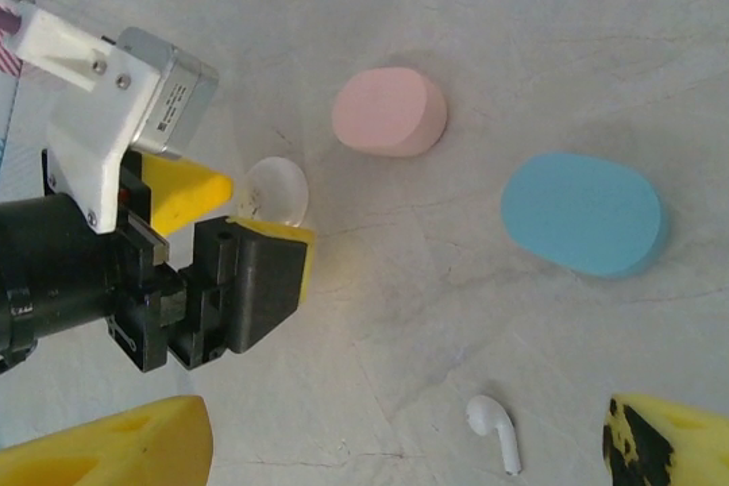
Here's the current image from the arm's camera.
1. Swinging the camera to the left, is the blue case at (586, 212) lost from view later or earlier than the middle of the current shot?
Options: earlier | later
earlier
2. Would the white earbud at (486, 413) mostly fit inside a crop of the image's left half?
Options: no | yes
no
